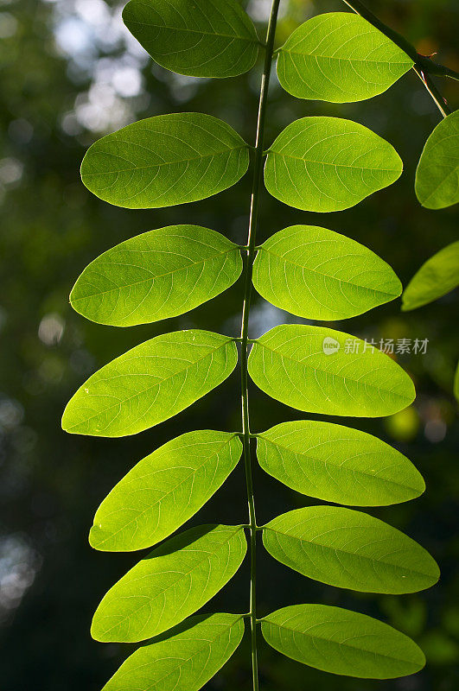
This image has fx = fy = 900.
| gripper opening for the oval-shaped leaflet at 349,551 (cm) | 1.8 |
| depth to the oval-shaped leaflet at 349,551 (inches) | 8.1 |
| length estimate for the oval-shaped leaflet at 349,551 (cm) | 4.2 |
